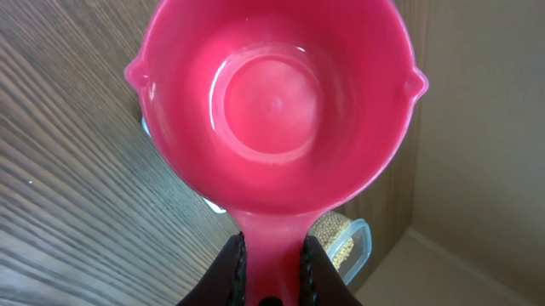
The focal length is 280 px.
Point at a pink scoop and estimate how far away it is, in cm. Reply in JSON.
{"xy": [278, 83], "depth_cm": 12.6}
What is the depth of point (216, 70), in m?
0.119
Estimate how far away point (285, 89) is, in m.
0.126
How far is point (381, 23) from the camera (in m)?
0.091
